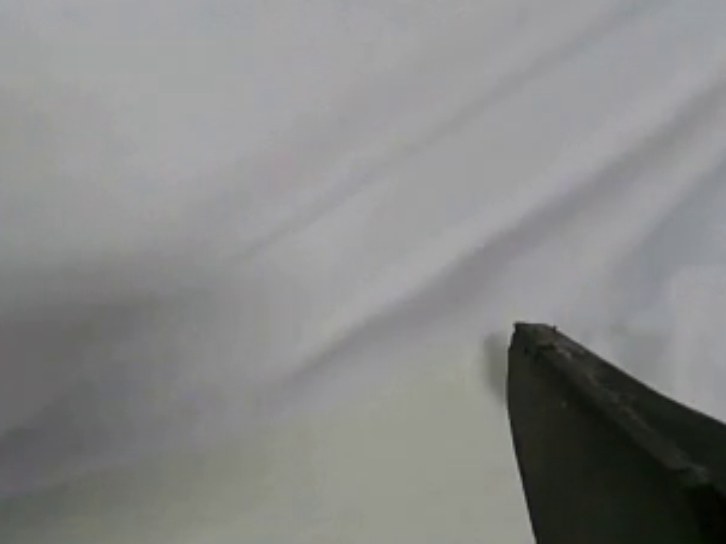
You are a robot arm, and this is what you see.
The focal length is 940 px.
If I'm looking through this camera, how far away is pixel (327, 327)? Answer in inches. 10.8 inches or so.
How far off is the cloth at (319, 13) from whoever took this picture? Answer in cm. Somewhere near 24.2 centimetres.
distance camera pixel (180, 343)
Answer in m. It's roughly 0.250 metres from the lens.
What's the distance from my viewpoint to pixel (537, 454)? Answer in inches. Roughly 5.4 inches.
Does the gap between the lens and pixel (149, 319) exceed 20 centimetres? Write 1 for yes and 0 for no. 1
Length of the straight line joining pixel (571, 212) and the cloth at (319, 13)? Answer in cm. roughly 11.6 centimetres
